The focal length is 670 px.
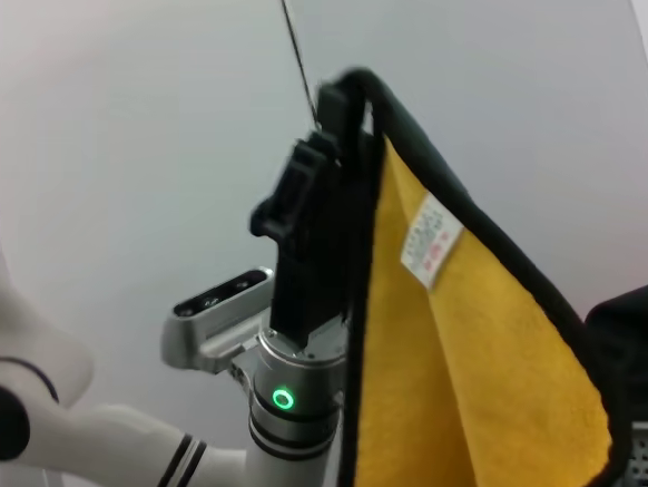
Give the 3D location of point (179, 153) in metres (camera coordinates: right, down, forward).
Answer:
(-0.160, -0.100, 0.751)

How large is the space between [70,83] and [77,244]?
18.0 cm

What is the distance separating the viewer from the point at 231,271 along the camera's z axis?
2.442ft

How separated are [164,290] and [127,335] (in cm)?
6.5

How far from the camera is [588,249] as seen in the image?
26.97 inches

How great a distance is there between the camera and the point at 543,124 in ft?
2.28

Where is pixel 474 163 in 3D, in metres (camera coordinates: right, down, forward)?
(0.158, -0.084, 0.708)

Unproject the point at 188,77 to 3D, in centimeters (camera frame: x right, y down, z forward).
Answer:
(-14.9, -18.3, 74.9)

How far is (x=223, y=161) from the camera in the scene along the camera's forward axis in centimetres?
74.6

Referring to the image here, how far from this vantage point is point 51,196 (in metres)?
0.76

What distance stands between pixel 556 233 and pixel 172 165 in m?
0.42

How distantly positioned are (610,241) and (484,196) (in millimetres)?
131

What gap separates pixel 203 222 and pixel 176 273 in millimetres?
64

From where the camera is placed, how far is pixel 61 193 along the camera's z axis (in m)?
0.76

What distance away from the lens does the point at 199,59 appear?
747 mm

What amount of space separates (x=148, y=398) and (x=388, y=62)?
17.69 inches

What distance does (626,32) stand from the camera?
0.68 metres

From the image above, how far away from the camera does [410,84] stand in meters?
0.72
